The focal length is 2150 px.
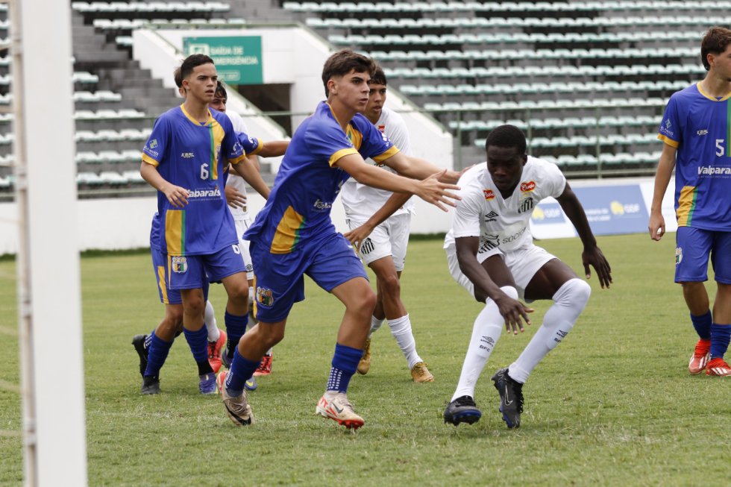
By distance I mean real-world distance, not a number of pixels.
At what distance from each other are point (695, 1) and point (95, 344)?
136 feet

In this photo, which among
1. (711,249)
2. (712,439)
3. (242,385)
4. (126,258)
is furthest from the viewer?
(126,258)

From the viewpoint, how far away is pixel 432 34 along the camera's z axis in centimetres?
5212

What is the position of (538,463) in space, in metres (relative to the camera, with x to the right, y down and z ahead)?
(0.68, 0.86, 8.37)

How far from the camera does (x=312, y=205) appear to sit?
33.8ft

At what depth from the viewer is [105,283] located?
2798 centimetres

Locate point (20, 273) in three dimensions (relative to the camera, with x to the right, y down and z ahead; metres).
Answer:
(-0.92, 0.08, 5.76)

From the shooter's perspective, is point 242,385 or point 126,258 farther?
point 126,258

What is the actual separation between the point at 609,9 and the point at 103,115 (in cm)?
1742

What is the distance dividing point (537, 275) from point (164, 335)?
3268mm

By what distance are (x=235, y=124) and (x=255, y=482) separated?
24.4ft

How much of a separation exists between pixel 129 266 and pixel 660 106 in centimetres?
1611

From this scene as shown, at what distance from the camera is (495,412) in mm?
10891

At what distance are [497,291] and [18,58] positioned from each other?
170 inches

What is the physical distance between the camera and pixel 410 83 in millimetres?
48875

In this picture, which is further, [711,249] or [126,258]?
[126,258]

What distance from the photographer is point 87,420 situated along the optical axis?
439 inches

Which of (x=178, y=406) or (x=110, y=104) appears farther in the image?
(x=110, y=104)

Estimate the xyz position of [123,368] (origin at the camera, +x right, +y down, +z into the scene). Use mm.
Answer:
(-1710, 880, 15187)

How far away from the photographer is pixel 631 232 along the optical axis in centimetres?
3772

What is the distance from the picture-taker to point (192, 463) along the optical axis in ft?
29.2

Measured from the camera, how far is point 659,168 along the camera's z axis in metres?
13.3

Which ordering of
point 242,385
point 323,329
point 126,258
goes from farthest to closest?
point 126,258
point 323,329
point 242,385
